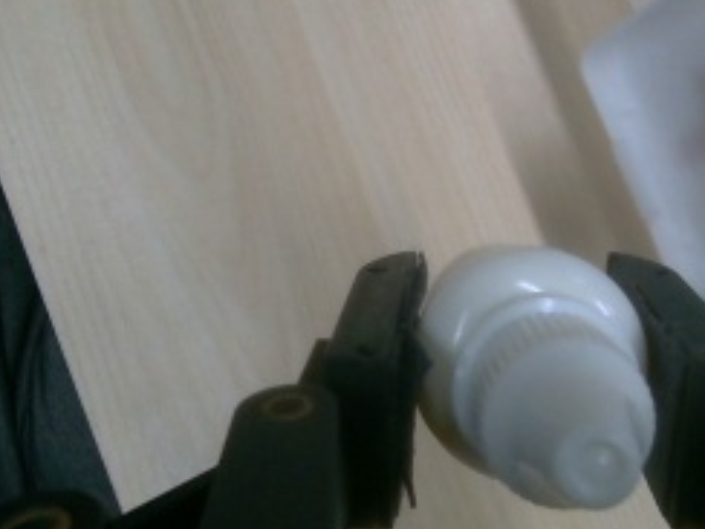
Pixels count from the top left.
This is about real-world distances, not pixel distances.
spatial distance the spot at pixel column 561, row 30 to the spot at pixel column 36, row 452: 30.4 cm
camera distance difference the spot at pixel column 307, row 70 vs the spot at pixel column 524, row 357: 13.8 cm
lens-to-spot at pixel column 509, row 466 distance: 6.9 cm
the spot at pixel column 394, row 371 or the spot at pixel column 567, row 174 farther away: the spot at pixel column 567, row 174
